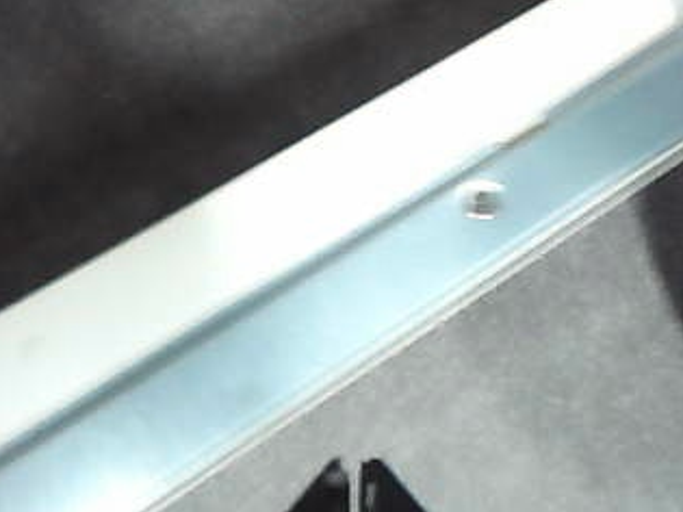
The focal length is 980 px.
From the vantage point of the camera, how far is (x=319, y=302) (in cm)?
17.5

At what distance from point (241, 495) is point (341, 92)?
0.303 feet

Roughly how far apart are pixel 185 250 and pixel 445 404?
0.091m

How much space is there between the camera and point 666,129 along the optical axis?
201mm

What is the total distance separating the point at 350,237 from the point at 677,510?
0.137 meters

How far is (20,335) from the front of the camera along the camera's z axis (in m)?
0.160

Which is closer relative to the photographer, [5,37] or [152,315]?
[152,315]

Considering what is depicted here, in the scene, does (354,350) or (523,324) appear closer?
(354,350)

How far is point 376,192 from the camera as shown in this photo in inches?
7.07

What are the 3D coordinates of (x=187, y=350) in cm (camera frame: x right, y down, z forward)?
(-2.6, 1.6, 16.8)

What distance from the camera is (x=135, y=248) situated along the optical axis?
0.544 ft

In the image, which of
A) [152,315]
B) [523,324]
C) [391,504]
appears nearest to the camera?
[391,504]

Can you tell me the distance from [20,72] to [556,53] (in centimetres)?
10.6

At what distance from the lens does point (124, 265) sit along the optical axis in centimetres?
16.5

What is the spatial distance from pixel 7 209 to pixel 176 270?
50mm

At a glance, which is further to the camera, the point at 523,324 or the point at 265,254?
the point at 523,324

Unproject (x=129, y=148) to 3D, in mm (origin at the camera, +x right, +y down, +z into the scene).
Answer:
(-44, -22, 205)

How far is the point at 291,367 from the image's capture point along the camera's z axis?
17.2 centimetres

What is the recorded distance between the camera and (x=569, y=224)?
19.2 cm

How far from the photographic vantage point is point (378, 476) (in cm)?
11.4

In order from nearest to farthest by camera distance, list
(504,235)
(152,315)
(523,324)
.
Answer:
(152,315) < (504,235) < (523,324)

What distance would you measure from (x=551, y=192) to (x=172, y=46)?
0.276 feet

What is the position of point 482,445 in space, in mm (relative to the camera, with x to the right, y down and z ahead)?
(34, 46, 237)
